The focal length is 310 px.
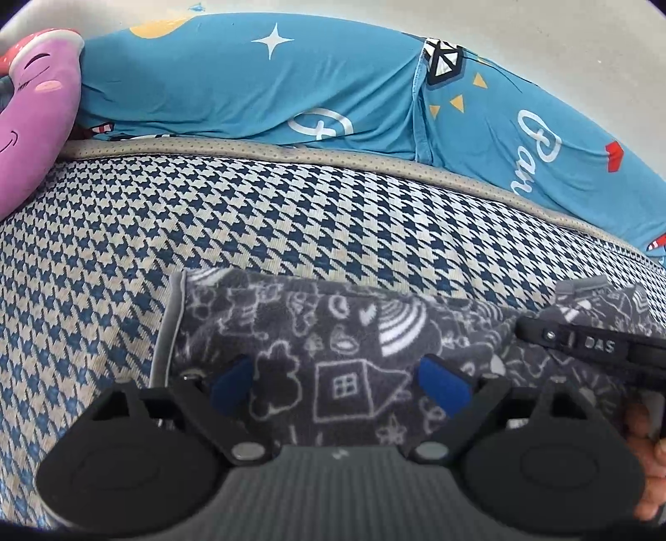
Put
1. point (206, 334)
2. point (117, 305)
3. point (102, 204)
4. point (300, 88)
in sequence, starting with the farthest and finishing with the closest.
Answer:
point (300, 88), point (102, 204), point (117, 305), point (206, 334)

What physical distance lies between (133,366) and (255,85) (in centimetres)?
32.9

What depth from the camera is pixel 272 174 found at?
1.007 feet

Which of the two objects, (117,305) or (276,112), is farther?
(276,112)

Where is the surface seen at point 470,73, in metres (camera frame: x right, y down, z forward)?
(0.164, -0.268, 0.296)

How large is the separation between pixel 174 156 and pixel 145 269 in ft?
0.616

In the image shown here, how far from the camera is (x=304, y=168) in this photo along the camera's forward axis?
325mm

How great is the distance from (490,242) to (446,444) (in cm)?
28.1

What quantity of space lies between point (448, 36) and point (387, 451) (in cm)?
50.2

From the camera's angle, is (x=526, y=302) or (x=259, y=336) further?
(x=526, y=302)

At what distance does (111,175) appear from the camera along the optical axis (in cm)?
26.9

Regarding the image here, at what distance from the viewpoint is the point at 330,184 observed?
30.7 centimetres

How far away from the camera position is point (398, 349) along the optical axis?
0.539 feet

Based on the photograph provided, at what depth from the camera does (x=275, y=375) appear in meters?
0.145

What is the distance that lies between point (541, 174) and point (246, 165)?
394mm

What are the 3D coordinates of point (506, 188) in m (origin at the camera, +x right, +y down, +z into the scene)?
(0.231, -0.135, 0.370)

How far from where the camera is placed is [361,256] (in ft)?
0.820

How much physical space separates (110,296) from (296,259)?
0.151m

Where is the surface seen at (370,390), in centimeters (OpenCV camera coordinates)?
(1.5, 5.2, 14.8)

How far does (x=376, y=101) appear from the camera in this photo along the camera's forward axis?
0.318 metres

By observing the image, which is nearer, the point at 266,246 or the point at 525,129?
the point at 266,246

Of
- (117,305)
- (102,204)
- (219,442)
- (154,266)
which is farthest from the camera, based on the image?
(102,204)

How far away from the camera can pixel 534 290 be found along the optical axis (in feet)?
0.870
